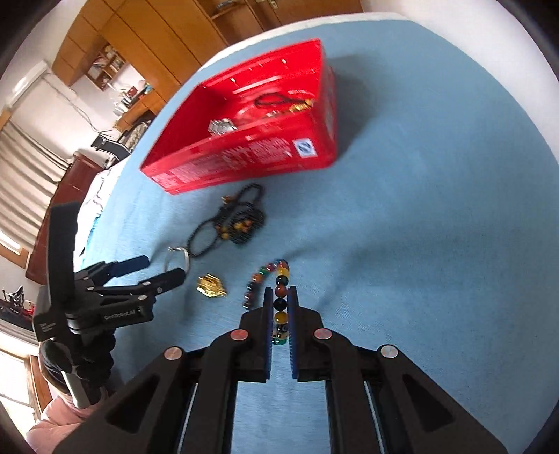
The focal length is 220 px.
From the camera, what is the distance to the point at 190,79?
66.6 cm

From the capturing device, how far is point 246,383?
0.137 meters

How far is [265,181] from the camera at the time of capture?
215 mm

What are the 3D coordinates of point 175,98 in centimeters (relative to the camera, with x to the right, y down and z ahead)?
(-37.8, -51.0, 59.5)

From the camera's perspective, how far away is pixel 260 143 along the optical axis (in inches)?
6.58

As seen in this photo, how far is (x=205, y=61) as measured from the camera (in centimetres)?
148.6

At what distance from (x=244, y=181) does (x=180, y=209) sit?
101 millimetres

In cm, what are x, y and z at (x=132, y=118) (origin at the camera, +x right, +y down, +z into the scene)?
(-199.6, -162.1, 206.9)

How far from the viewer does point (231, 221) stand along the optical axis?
0.654 feet

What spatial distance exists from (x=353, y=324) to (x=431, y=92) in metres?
0.298

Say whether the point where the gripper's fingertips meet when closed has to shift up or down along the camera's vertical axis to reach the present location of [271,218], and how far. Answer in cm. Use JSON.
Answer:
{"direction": "up", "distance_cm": 5.4}

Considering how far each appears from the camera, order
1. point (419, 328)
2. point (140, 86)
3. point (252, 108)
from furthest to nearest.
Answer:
point (140, 86) > point (252, 108) > point (419, 328)

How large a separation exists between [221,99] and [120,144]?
2.116 meters

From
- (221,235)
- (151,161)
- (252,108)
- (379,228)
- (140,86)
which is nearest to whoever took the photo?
(379,228)

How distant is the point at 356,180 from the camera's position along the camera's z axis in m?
0.174

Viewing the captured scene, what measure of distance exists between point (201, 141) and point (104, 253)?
347 mm

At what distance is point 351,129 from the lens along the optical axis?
0.657ft

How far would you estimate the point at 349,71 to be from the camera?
10.05 inches

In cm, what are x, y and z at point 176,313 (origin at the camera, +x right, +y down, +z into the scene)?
(-10.5, 7.7, 19.2)

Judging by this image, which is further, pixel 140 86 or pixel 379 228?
pixel 140 86

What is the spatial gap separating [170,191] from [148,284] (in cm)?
15.2

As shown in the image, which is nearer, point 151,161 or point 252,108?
point 151,161

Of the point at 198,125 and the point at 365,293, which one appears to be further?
the point at 198,125

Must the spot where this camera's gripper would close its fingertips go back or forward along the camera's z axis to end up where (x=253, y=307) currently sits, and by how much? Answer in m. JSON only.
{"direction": "forward", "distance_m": 0.034}

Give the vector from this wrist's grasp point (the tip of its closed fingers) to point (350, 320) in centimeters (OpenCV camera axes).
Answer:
(4.7, 1.9, 0.2)

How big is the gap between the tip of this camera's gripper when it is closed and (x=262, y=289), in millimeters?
40

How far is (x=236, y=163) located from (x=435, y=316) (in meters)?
0.211
